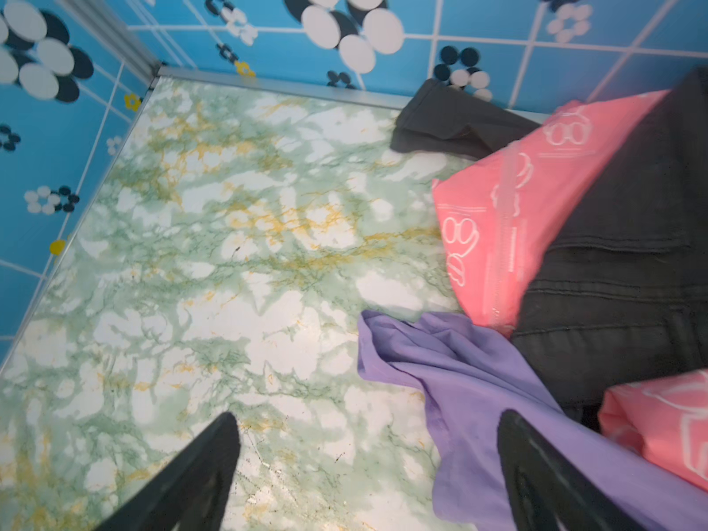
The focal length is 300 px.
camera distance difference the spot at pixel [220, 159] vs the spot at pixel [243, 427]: 120 millimeters.
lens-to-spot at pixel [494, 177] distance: 307 millimeters.
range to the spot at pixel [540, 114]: 390 millimeters.
